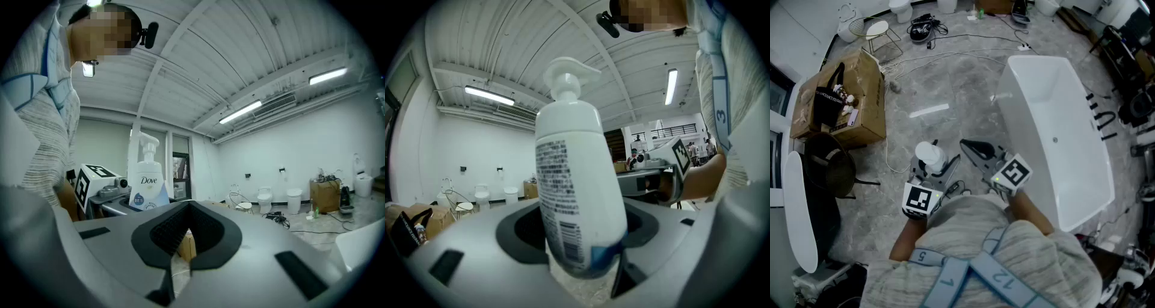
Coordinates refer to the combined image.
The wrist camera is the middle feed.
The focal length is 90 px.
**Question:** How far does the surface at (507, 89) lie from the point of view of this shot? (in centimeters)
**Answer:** 136.7 cm

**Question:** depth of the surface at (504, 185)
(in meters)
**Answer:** 2.357 m

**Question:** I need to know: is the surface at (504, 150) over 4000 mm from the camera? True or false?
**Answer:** false

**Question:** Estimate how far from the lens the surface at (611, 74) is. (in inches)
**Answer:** 55.9 in

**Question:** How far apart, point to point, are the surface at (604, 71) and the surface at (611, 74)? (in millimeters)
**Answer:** 168 mm

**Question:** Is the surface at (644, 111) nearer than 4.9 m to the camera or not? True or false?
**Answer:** true

